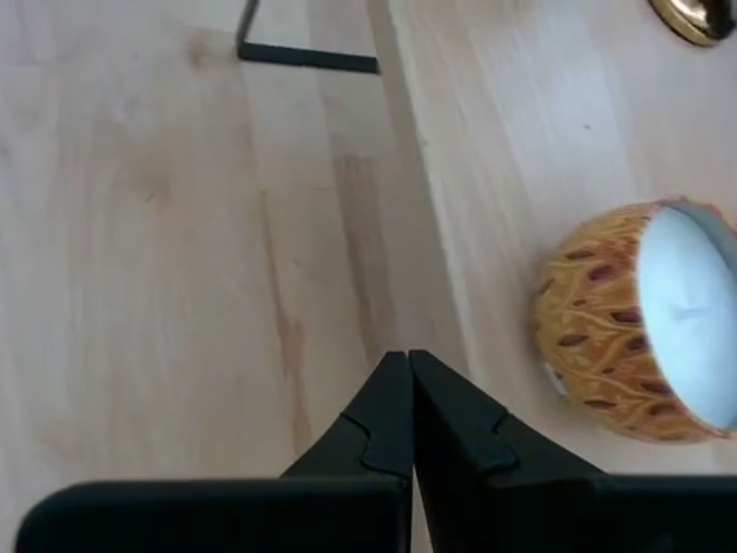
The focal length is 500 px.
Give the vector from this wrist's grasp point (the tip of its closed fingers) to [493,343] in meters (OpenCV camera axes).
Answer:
(0.026, -0.002, 0.025)

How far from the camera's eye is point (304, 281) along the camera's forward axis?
0.272 metres

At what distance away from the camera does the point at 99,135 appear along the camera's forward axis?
241 mm

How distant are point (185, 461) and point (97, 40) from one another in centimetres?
21.6

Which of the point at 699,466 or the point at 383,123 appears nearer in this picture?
the point at 699,466

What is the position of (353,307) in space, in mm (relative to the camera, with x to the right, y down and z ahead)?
(-9, 18, 283)

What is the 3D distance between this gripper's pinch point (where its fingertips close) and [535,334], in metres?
0.051

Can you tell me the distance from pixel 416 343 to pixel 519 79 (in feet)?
0.563

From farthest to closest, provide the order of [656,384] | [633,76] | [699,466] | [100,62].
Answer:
1. [100,62]
2. [633,76]
3. [699,466]
4. [656,384]

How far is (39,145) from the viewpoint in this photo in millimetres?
228

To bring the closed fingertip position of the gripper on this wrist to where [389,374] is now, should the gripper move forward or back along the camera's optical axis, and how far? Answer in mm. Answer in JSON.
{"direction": "back", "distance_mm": 17}

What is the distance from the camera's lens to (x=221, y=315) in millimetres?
248

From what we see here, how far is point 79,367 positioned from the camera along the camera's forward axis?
216 millimetres

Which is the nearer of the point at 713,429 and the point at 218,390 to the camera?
the point at 713,429

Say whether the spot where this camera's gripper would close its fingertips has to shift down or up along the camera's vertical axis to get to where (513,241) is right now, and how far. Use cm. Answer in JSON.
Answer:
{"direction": "up", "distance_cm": 3.0}

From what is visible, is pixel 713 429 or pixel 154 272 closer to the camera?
pixel 713 429

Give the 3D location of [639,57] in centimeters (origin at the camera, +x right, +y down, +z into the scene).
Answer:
(10.6, -8.6, 19.7)

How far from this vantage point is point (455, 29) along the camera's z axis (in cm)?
15.4

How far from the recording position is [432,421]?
8.1cm

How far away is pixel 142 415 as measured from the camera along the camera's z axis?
8.75 inches

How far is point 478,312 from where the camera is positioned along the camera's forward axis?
0.134 meters

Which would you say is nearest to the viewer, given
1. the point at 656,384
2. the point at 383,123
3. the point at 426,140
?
the point at 656,384

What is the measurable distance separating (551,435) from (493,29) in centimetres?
12.6

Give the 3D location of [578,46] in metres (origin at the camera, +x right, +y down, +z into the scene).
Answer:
(0.075, -0.083, 0.180)

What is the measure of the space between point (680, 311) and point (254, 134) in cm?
22.9

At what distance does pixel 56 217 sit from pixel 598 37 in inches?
9.51

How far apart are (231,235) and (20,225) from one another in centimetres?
9.4
